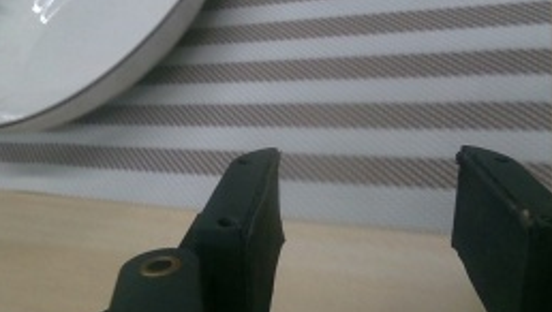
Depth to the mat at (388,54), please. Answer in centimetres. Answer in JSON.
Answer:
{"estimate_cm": 18.3}
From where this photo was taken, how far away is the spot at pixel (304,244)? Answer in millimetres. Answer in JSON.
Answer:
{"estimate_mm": 161}
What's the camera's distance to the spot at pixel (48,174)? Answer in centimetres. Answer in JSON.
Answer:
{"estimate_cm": 23.4}
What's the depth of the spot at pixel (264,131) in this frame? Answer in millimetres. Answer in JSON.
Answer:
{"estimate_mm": 191}
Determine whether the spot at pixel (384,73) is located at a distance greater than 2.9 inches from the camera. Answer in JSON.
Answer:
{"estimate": true}
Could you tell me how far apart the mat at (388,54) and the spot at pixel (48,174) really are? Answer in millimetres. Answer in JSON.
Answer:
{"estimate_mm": 168}
